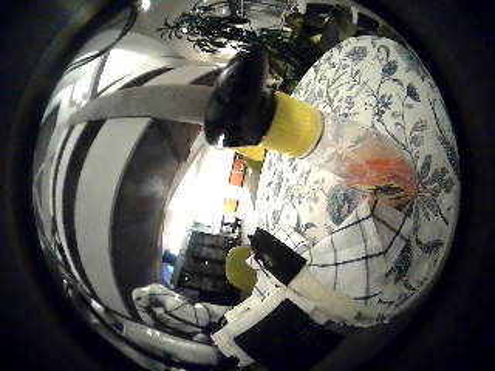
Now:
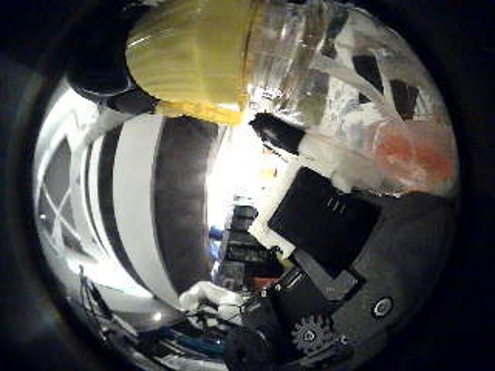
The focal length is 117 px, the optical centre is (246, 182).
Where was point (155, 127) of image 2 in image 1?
[134, 136]
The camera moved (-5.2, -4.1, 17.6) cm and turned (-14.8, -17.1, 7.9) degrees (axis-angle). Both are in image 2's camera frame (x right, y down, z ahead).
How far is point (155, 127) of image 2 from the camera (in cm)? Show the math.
In image 1: (134, 136)
Lens distortion: too large to triangulate
Depth by eye ≈ 129.4 cm
